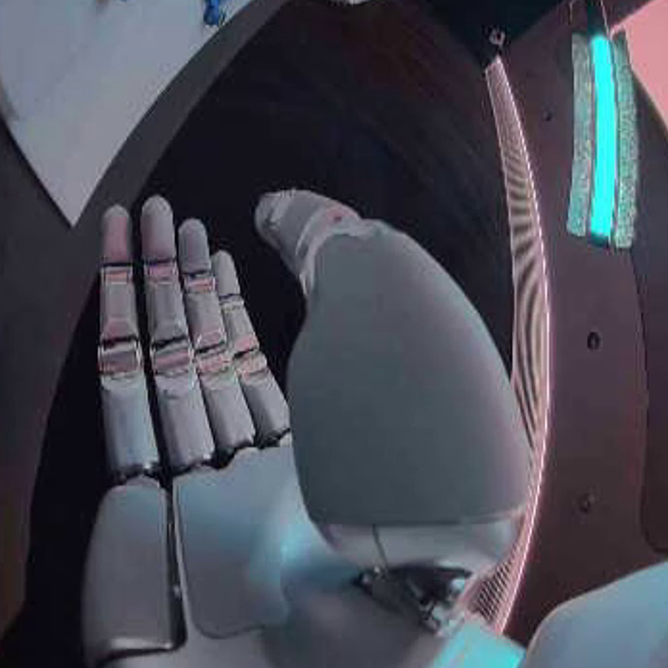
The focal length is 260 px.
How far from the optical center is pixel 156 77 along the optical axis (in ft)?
0.523

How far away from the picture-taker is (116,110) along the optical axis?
129 mm

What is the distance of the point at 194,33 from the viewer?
0.568ft

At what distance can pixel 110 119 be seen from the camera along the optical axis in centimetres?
12.8

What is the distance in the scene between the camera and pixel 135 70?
0.124 m
